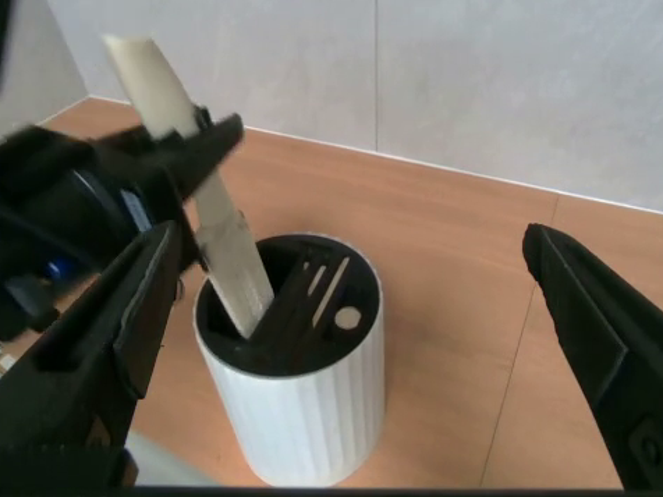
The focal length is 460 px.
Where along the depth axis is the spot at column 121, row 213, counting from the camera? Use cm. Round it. 21 cm.
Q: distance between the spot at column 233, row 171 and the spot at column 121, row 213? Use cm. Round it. 63 cm.
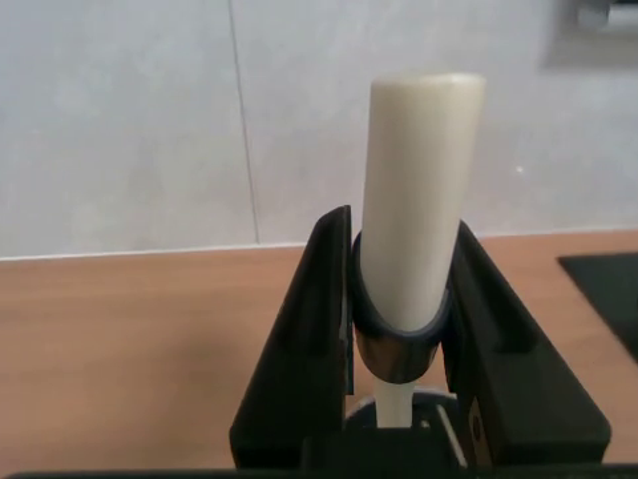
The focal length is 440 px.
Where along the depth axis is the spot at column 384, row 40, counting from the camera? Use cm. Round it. 55 cm.
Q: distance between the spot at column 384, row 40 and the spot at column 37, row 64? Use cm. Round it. 41 cm.
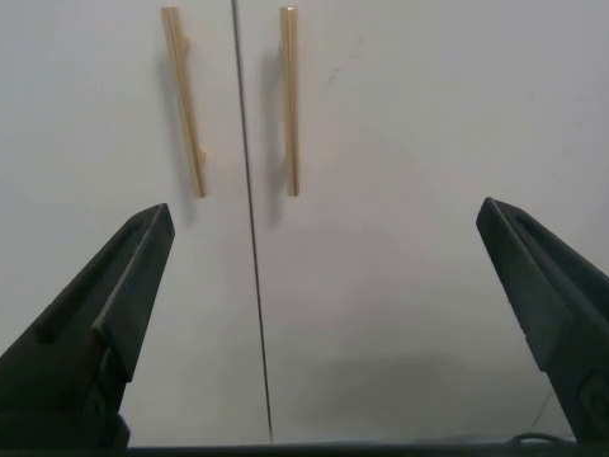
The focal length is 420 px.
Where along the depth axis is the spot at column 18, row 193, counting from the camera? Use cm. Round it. 35 cm.
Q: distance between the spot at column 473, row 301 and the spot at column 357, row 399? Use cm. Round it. 22 cm.
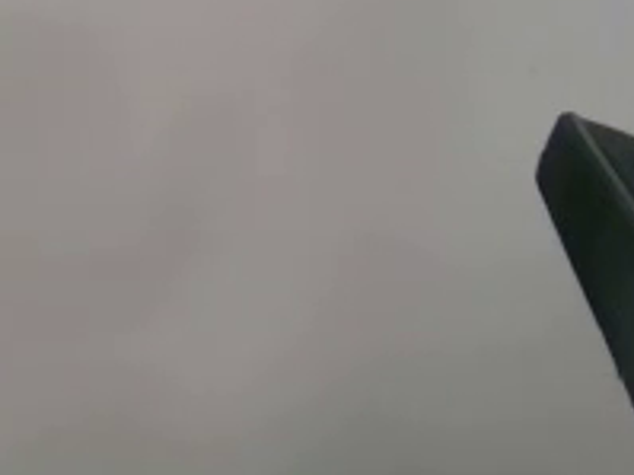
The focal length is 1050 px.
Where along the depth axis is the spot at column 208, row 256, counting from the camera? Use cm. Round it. 36 cm.
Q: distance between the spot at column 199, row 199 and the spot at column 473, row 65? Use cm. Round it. 9 cm.
